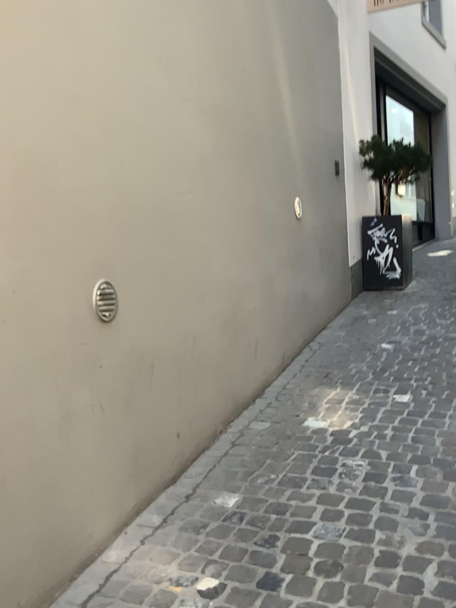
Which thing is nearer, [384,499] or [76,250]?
[76,250]

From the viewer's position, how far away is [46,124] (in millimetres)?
2061

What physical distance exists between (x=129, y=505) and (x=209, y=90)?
201 cm

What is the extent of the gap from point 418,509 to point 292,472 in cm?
58

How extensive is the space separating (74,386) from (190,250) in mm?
1056

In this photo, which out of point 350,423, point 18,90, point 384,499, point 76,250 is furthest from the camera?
point 350,423

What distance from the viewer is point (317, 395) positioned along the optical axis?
3669 mm

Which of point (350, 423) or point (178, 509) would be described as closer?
point (178, 509)

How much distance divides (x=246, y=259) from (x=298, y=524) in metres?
1.74

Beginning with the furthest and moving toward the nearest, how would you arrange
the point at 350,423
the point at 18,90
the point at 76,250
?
the point at 350,423
the point at 76,250
the point at 18,90

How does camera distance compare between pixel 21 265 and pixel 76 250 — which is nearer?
pixel 21 265

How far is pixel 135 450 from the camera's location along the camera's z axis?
2521 millimetres

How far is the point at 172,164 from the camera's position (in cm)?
288

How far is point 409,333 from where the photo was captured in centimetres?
472

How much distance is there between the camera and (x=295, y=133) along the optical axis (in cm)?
470

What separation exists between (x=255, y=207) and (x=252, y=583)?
92.2 inches

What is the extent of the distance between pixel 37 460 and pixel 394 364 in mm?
2625

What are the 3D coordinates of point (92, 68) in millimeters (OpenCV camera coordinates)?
(-479, -830, 2300)

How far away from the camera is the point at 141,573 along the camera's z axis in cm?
213

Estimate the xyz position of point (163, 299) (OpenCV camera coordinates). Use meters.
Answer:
(-0.27, -0.02, 2.77)

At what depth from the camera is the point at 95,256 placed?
2.31 meters

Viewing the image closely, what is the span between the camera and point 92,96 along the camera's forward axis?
2.30 metres

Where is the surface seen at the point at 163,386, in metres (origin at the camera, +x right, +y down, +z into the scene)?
(-0.27, 0.34, 2.74)
